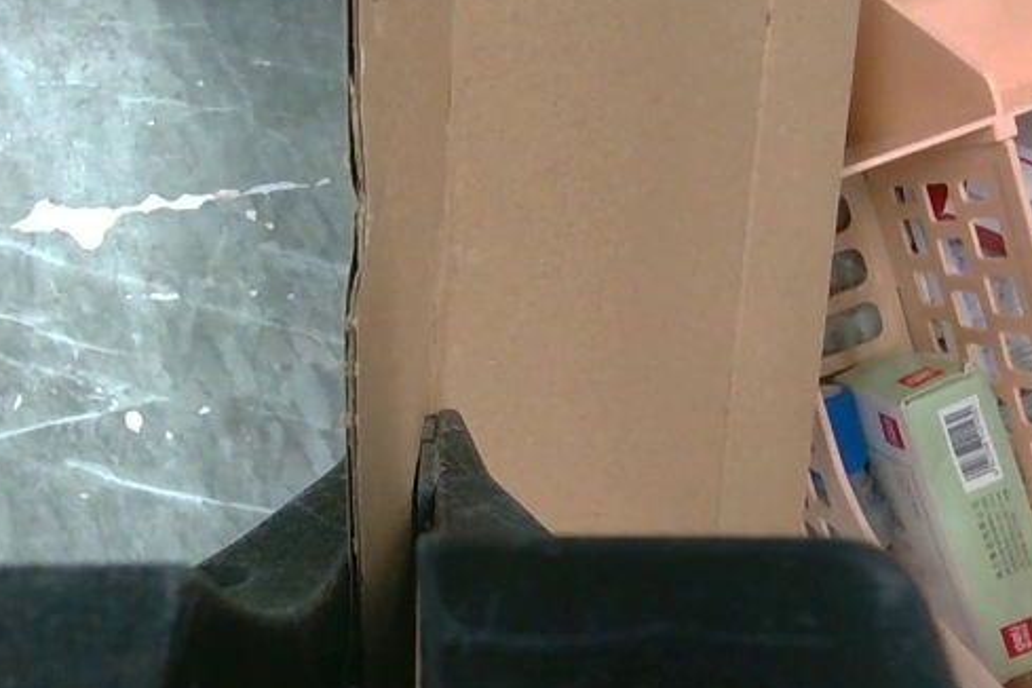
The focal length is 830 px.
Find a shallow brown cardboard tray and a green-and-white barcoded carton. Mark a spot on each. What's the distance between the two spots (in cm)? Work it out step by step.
Shallow brown cardboard tray: at (604, 11), depth ≈ 17.4 cm
Green-and-white barcoded carton: at (942, 463), depth ≈ 29.0 cm
Difference across the image ≈ 18.2 cm
Depth difference = 29.0 − 17.4 = 11.6 cm
Straight-line distance = √(difference across the image² + depth difference²) = √(18.2² + 11.6²) = 21.6 cm
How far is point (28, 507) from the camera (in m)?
0.337
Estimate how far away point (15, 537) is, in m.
0.339
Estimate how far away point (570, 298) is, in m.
0.184
